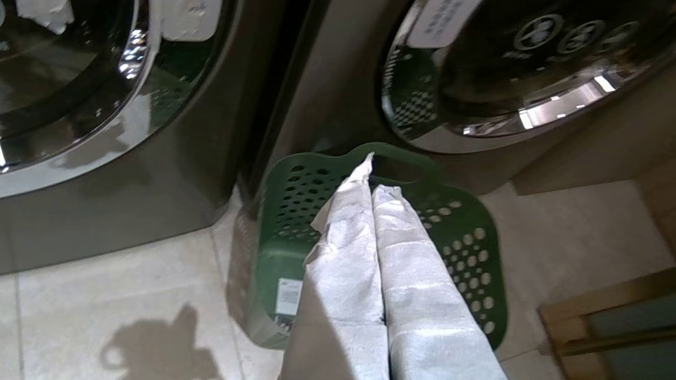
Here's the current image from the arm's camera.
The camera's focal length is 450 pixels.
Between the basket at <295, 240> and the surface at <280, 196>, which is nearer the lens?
The surface at <280, 196>
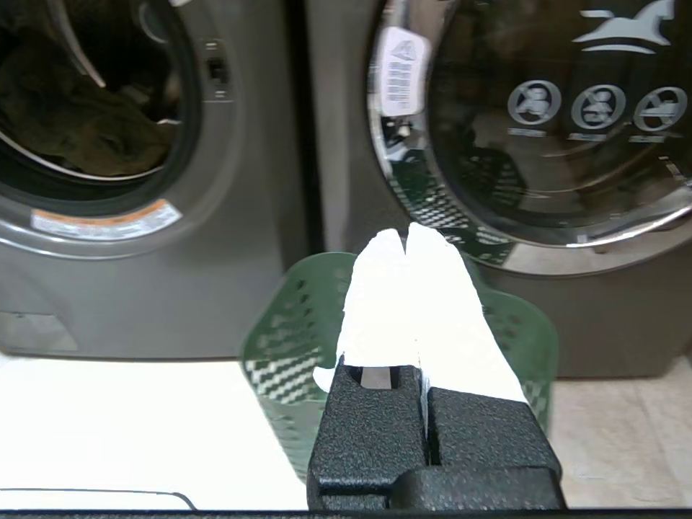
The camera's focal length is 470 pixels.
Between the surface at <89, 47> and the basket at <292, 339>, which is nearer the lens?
The basket at <292, 339>
